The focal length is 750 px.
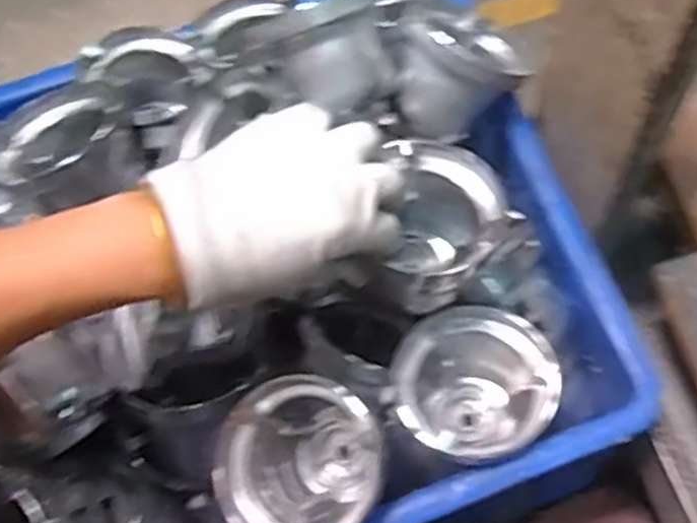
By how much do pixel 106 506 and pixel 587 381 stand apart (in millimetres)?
317

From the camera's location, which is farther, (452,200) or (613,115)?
(452,200)

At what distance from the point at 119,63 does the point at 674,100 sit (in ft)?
1.336

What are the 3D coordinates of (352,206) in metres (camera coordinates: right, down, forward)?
(0.003, -0.027, 0.359)

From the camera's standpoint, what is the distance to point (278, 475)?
472mm

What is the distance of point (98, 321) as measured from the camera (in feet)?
1.687

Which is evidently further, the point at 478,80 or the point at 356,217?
the point at 478,80

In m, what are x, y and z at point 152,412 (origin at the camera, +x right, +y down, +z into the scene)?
(-0.115, 0.090, 0.473)

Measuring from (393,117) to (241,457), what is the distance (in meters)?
0.245

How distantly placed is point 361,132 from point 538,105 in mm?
196

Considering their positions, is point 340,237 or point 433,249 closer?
point 340,237

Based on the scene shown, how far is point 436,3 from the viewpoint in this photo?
52.2cm

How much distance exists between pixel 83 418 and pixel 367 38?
0.288m

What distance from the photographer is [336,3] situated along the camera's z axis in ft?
1.513

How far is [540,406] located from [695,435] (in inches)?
6.93

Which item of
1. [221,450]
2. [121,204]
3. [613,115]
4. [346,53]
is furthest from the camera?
[346,53]

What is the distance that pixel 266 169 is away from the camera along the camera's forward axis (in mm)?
358

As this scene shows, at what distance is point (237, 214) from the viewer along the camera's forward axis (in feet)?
1.127

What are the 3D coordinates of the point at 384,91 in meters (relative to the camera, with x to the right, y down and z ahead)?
(0.025, -0.114, 0.498)

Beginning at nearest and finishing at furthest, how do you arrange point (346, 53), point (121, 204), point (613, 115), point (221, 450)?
point (121, 204)
point (613, 115)
point (221, 450)
point (346, 53)

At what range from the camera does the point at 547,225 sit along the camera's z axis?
486 millimetres

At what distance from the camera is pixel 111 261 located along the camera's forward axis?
0.334 metres

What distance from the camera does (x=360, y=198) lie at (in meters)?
0.361
